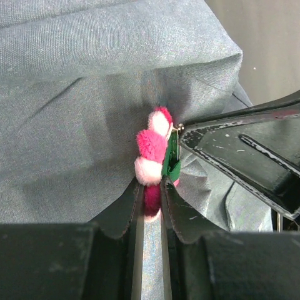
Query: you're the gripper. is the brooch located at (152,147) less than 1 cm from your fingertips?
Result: No
